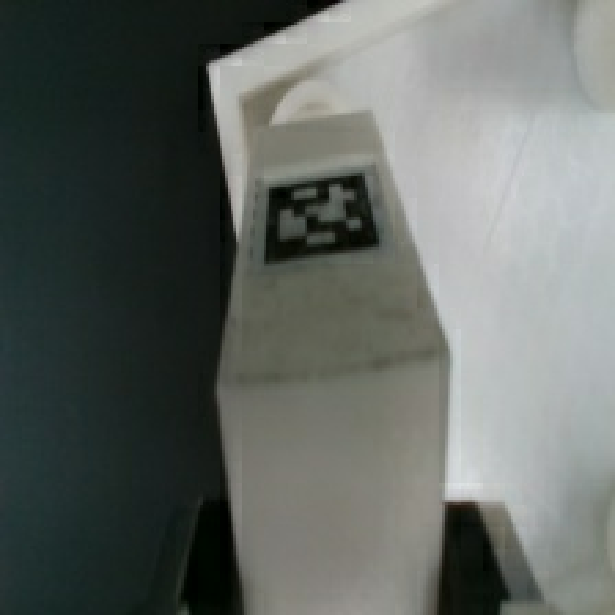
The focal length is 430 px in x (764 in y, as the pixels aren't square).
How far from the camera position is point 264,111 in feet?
0.49

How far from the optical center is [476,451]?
0.17 metres

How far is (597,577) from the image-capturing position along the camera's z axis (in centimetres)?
18.6

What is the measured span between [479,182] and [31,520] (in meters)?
0.18

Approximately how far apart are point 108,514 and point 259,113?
0.10 metres

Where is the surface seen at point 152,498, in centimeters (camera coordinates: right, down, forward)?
(-6.1, 4.2, 16.6)

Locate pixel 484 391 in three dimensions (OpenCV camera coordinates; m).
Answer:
(0.068, 0.020, 0.171)

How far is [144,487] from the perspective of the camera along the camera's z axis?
0.17 meters

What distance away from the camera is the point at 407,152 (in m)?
0.14

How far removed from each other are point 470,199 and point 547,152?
3.6cm

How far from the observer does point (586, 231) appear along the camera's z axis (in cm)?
16.9

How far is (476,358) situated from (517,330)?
1.8 cm

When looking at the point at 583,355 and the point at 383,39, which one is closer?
the point at 383,39

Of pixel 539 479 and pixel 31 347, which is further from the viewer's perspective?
pixel 539 479

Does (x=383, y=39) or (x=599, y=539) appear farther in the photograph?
(x=599, y=539)

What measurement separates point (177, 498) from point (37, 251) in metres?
0.07

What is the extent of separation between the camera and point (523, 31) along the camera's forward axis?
15.7cm

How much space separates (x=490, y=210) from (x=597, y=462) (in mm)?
79

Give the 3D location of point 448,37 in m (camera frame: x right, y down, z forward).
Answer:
(0.049, -0.053, 0.155)

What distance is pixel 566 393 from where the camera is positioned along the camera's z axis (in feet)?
0.58

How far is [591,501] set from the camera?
0.595ft
